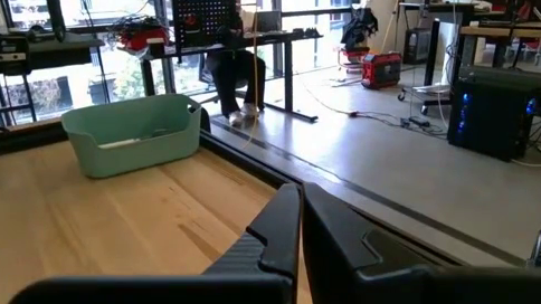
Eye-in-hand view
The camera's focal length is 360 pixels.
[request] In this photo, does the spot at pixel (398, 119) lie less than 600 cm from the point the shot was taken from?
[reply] yep
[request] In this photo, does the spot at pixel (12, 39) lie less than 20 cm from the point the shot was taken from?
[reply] nope
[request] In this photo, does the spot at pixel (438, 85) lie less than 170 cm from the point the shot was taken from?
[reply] nope
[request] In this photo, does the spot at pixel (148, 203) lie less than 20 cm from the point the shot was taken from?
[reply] nope
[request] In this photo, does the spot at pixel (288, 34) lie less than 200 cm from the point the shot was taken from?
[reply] nope
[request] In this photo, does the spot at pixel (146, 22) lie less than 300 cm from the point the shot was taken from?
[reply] yep
